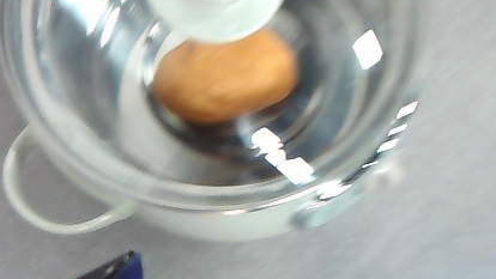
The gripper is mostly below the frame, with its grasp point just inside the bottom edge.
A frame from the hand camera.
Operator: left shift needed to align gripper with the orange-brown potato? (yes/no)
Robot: yes
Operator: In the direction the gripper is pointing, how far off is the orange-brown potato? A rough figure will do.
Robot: roughly 23 centimeters
